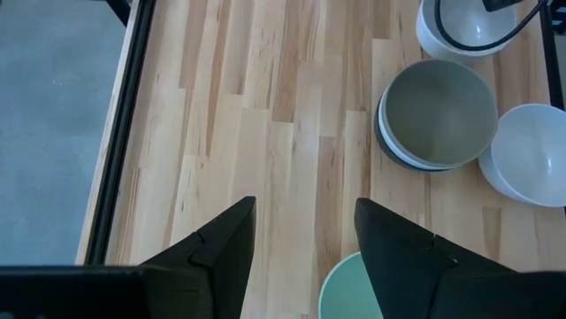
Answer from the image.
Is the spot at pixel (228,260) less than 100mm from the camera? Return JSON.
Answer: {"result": true}
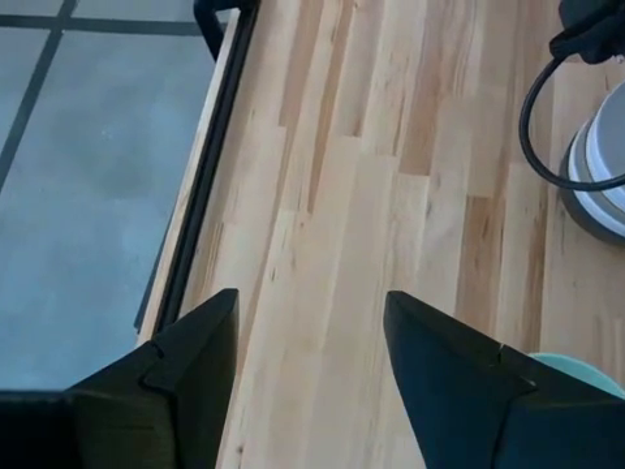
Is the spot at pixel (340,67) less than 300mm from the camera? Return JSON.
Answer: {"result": false}
